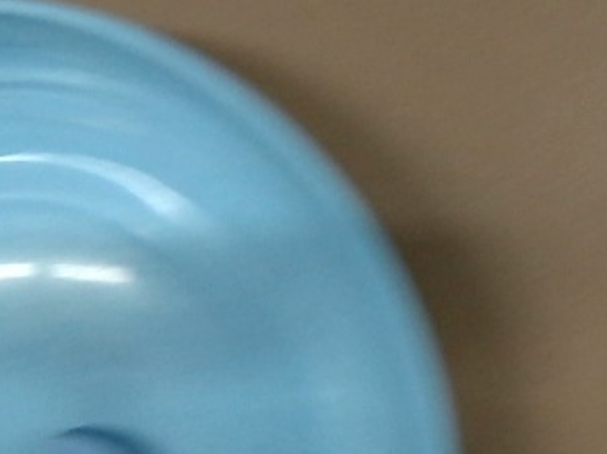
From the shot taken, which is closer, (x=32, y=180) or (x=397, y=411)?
(x=397, y=411)

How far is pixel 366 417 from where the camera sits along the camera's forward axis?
0.171m

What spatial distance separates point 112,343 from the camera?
0.616 ft

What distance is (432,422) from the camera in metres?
0.162

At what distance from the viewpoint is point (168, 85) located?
0.171 m

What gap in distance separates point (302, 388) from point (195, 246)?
3.9cm

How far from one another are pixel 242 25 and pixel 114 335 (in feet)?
0.246

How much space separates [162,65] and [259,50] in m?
0.024

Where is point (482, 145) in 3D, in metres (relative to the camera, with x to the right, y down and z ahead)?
(0.038, -0.018, 0.169)

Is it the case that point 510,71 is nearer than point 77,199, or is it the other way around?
point 510,71

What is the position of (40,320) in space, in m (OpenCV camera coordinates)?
(-0.059, 0.021, 0.192)

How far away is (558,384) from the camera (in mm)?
165

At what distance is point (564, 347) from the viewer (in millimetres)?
164

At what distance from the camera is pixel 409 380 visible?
16.5 cm

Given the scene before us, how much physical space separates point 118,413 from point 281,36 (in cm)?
9.2

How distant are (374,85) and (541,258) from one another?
0.171ft

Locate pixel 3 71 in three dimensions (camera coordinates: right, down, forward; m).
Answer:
(-0.062, -0.033, 0.180)

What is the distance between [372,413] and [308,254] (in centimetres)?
3.7

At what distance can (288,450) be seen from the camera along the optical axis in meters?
0.177

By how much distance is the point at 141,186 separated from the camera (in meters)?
0.183
